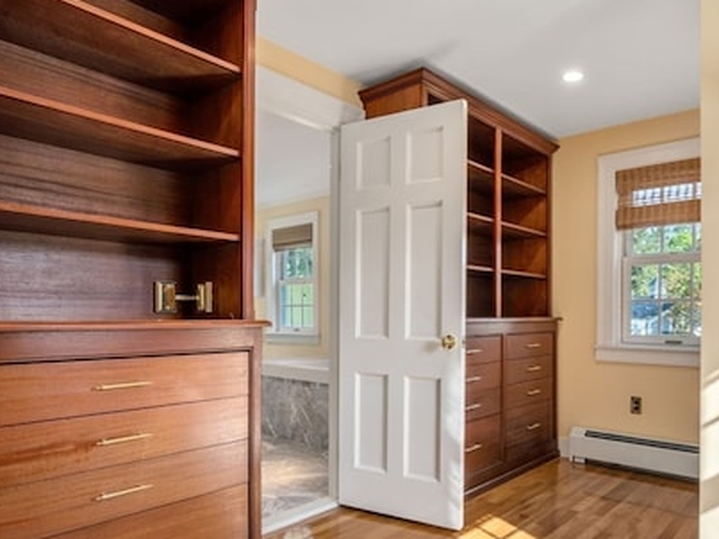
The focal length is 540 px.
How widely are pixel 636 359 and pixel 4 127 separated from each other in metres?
3.56

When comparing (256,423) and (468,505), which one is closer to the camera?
(256,423)

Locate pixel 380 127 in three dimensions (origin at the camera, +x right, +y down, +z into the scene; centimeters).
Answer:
(12, -73, 287)

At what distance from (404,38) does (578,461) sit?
2941 millimetres

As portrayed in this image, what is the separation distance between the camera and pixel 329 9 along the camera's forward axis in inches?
96.2

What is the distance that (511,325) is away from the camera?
333 centimetres

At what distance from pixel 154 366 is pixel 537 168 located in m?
3.20

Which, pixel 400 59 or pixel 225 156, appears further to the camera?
pixel 400 59

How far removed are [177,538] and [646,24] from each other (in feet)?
9.25

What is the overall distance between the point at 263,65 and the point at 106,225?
50.9 inches

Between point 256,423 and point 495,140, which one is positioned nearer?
point 256,423

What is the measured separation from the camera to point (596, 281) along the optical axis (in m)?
3.73

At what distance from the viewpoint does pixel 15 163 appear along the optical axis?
1927mm

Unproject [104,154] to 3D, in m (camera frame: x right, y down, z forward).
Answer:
(-0.90, -0.40, 2.08)

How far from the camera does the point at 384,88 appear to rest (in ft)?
9.98

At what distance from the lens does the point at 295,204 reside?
5976 millimetres

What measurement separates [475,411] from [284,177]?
3128 mm

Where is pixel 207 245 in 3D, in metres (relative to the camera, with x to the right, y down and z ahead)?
(-0.58, -0.09, 2.20)

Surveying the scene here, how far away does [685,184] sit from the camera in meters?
3.37

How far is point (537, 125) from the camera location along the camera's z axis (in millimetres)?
3757

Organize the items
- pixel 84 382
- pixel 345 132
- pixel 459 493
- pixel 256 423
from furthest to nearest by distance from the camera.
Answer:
pixel 345 132 > pixel 459 493 > pixel 256 423 > pixel 84 382

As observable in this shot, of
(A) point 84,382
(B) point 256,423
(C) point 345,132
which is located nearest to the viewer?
(A) point 84,382

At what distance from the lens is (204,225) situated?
7.31 ft
